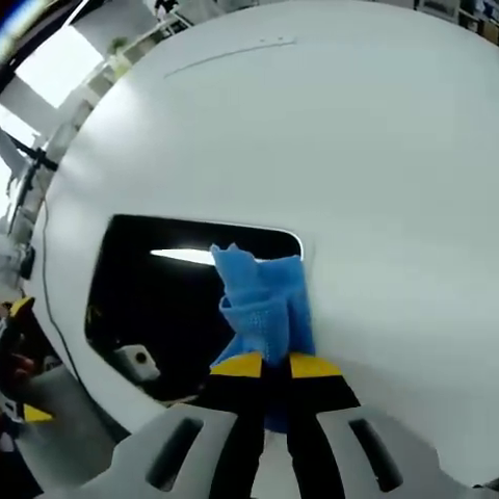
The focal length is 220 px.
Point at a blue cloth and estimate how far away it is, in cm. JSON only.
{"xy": [264, 304], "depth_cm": 9.7}
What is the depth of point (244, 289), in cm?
10.2
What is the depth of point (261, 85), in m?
0.21
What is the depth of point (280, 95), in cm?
19.6
